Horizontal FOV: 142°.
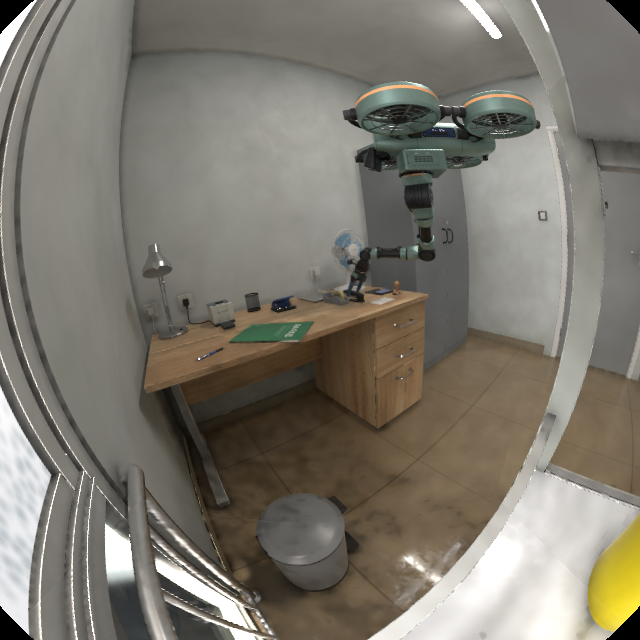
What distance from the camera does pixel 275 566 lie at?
2.141 feet

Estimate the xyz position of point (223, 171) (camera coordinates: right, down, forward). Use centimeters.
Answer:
(-56.9, -87.5, 127.9)

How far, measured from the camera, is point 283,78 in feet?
4.229

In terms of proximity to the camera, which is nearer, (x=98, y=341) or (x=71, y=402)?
(x=71, y=402)

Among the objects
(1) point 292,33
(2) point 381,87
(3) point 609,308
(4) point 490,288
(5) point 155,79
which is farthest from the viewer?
(4) point 490,288

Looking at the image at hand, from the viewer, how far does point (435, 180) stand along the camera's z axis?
1.650 meters

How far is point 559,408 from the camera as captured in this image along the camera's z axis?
8.68 inches

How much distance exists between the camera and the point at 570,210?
1255 millimetres

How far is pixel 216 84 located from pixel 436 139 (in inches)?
56.67

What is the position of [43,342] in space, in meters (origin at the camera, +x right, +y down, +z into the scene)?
(-0.397, 0.032, 0.217)

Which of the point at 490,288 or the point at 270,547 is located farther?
the point at 490,288

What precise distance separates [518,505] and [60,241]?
87.6 centimetres

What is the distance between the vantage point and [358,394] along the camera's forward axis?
1.450 metres

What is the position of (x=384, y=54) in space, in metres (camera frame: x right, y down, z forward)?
(0.498, -2.048, 1.193)

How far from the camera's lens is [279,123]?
138.0cm

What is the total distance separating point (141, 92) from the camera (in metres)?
0.840

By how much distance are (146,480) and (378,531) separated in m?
0.864

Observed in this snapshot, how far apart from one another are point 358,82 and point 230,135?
1403 mm

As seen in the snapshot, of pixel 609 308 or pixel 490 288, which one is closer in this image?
pixel 609 308

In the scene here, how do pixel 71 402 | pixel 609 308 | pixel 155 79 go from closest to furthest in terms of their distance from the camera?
pixel 71 402
pixel 155 79
pixel 609 308

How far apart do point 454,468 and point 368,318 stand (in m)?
0.865

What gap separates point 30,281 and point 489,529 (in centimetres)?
60.3

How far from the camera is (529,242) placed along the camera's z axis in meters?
1.669
